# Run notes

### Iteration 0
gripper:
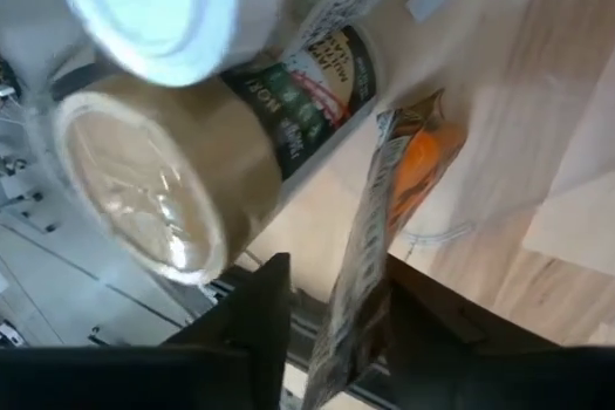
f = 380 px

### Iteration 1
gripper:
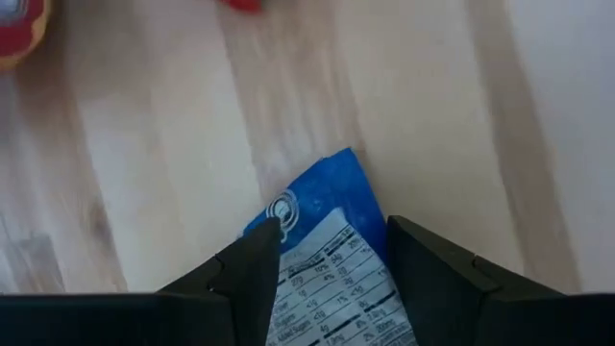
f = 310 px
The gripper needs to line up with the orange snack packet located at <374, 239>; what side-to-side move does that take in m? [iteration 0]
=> 0.005 metres right
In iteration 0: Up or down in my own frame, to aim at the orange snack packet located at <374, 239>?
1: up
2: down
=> 1
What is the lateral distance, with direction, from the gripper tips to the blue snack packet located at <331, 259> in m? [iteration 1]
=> 0.002 metres left
